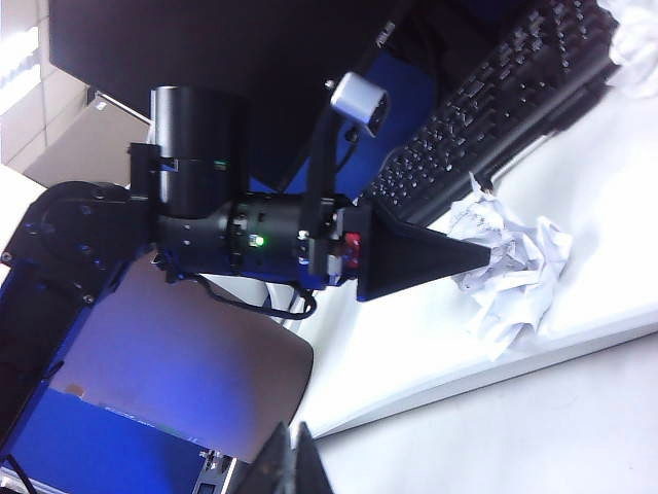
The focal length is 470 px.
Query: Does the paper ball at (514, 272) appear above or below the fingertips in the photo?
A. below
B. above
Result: B
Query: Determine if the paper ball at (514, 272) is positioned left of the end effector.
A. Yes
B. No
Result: B
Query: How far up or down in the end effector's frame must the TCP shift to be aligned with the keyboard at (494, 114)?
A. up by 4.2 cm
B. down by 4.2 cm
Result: B
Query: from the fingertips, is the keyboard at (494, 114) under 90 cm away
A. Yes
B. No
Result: A
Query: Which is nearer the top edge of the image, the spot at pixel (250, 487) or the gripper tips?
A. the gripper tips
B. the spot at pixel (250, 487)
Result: A
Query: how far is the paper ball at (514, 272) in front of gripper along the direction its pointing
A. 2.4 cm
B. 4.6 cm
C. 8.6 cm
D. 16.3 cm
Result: D
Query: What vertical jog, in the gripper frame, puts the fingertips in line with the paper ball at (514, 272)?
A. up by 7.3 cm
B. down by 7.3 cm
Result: B
